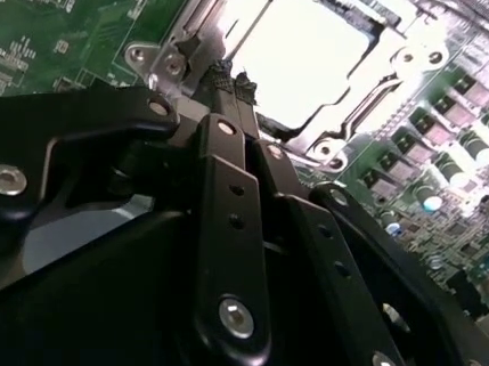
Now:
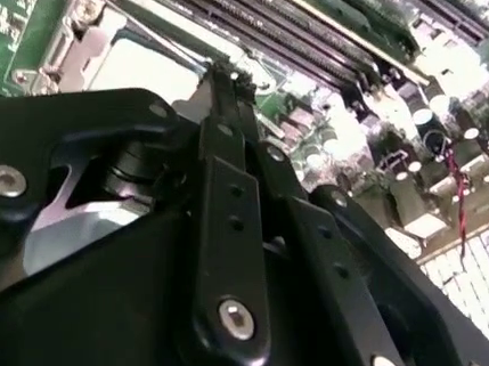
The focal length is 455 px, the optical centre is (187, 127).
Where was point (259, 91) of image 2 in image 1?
[425, 67]
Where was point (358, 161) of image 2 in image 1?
out of view
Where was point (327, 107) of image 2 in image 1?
out of view
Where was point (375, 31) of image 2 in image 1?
out of view
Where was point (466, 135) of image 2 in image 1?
out of view
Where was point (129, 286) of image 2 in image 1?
on the gripper
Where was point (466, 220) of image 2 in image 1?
out of view
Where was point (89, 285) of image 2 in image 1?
on the gripper
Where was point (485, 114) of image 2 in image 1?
out of view
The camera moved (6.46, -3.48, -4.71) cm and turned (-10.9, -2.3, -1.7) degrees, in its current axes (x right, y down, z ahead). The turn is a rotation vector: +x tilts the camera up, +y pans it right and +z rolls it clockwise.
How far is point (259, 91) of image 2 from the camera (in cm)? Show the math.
In image 1: (425, 67)
Lens distortion: small
With the camera's turn undone = (425, 67) rotated by (10.9, 2.3, 1.7) degrees = (463, -19)
Parallax in x = 463 − 259 = 204 px
Pixels from centre = 463 − 187 = 276 px
Depth = (focal length × move right − pixels from centre × move ahead) / parallax = (455 × 6.46 − 276 × (-4.71)) / 204 = (2939.3 − (-1299.96)) / 204 = 4239.26 / 204 = 20.8 cm
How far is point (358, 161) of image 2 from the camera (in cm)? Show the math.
In image 1: out of view, so can't triangulate
Depth ≈ 23.0 cm
